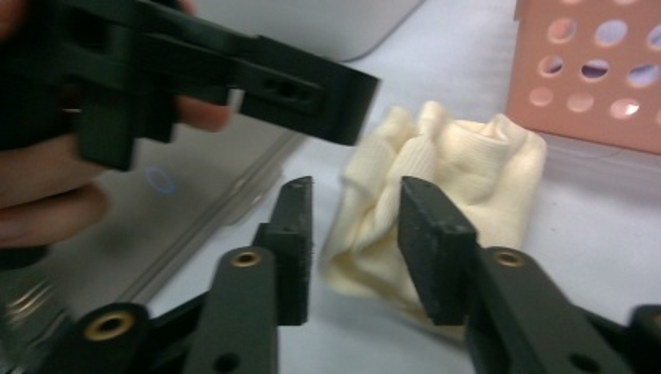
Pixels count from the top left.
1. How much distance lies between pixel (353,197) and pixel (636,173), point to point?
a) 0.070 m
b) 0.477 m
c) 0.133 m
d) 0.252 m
c
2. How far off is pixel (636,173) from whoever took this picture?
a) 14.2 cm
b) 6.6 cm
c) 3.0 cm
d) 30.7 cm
a
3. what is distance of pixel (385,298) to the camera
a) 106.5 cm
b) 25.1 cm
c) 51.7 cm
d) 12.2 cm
d
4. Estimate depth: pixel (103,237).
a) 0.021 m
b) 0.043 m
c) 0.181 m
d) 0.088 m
c
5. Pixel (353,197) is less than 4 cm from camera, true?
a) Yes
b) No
b
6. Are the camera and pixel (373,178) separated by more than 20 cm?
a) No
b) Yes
a
